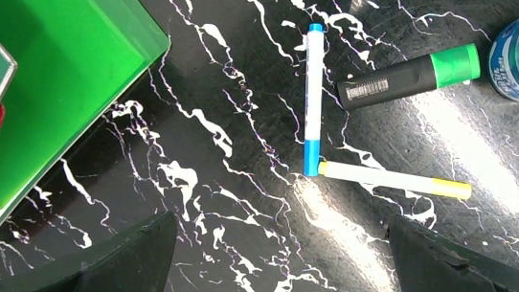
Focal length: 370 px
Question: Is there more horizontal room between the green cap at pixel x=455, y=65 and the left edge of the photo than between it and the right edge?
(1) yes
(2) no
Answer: (1)

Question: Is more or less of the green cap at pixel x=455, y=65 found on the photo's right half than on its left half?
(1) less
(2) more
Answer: (2)

